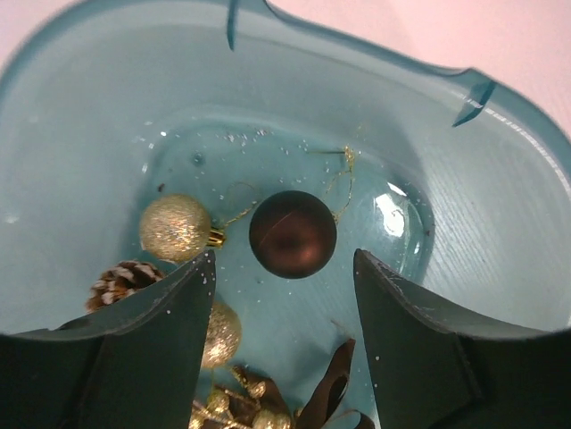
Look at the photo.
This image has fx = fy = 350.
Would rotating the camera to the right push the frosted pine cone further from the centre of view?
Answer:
yes
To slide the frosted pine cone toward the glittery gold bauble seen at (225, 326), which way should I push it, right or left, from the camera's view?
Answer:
right
